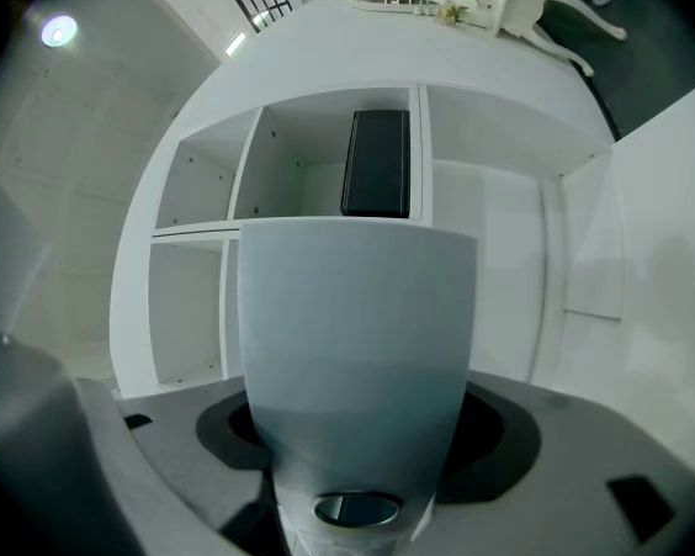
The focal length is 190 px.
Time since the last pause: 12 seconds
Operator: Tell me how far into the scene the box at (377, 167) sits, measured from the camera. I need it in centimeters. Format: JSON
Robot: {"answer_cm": 24.6}
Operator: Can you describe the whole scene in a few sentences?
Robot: A grey gripper fills the lower part of a fisheye view, in front of a white unit with open compartments. One upper compartment holds a dark rectangular object, and the others in view look mostly empty. A round ceiling light shows at the upper left, and curved white furniture legs are visible near the top right.
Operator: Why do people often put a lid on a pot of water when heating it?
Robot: A lid traps heat, so the water boils sooner.
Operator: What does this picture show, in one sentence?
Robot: It is a wide-angle view from a gripper facing a white shelving unit that has a black, box-like object in one compartment.
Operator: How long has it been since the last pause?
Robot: 12 seconds
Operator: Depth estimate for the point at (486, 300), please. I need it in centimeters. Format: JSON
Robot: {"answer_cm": 42.2}
